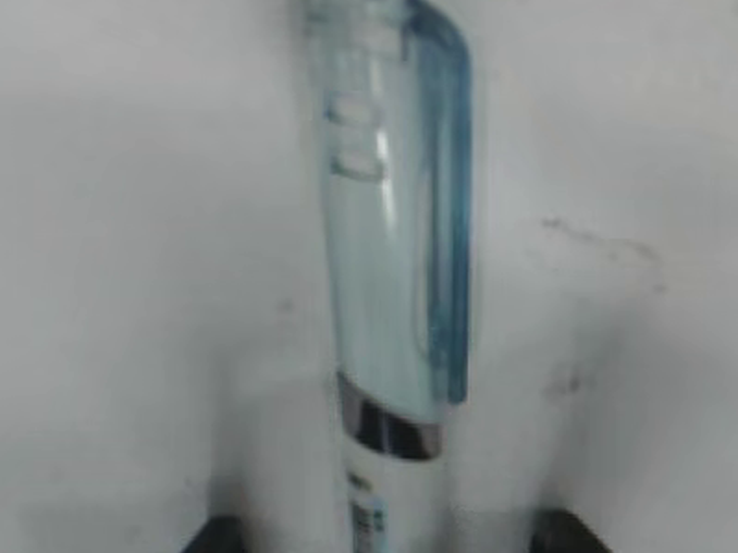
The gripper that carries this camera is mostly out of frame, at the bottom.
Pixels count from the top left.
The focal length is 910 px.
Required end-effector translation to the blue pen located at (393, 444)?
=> To bring the fingertips to the blue pen located at (393, 444), the gripper must move 0.1 centimeters right, 2.2 centimeters up and 1.3 centimeters back.
